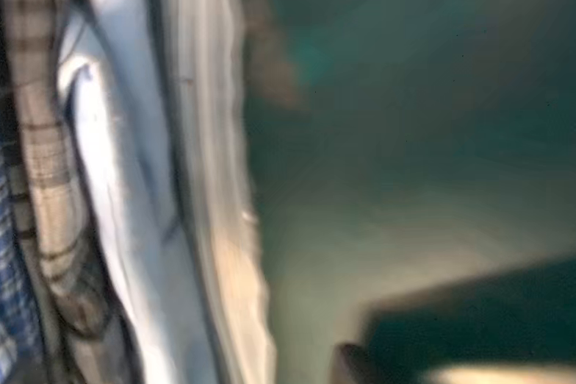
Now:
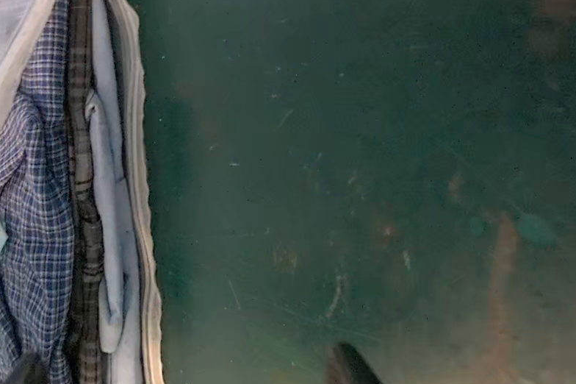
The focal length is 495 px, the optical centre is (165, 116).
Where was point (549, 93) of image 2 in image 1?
out of view
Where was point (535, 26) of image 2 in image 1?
out of view
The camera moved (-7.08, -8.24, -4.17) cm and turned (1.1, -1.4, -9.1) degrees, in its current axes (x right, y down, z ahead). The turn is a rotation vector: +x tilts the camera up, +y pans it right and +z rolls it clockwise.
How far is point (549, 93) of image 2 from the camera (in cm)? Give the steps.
In image 1: out of view, so can't triangulate
Depth ≈ 13.2 cm
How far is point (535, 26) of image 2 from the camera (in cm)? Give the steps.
In image 1: out of view, so can't triangulate
Depth ≈ 13.4 cm
